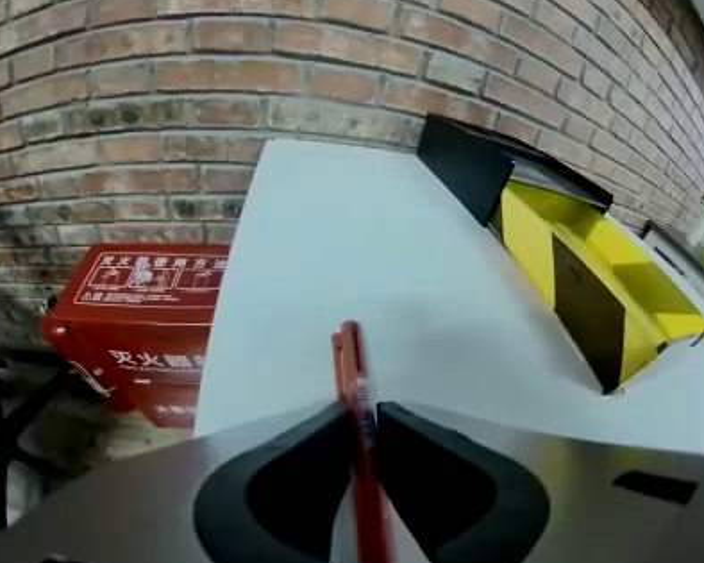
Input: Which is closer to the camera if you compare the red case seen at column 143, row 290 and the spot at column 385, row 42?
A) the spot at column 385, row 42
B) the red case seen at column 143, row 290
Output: A) the spot at column 385, row 42
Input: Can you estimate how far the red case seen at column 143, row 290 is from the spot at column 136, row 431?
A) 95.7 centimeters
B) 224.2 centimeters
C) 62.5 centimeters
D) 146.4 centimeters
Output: C) 62.5 centimeters
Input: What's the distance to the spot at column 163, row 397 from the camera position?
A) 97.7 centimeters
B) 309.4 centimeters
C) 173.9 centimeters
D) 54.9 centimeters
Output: D) 54.9 centimeters
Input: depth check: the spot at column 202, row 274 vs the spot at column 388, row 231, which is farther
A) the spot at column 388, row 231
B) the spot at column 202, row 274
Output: B) the spot at column 202, row 274
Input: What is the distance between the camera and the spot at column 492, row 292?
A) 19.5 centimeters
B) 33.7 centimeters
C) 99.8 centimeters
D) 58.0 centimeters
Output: A) 19.5 centimeters
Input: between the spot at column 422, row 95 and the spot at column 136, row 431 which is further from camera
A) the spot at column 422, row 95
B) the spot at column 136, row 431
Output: B) the spot at column 136, row 431
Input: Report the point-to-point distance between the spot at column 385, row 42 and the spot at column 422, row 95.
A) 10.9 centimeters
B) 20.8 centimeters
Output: A) 10.9 centimeters
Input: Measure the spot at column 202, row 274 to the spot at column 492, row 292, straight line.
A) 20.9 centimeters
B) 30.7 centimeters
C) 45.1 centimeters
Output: C) 45.1 centimeters
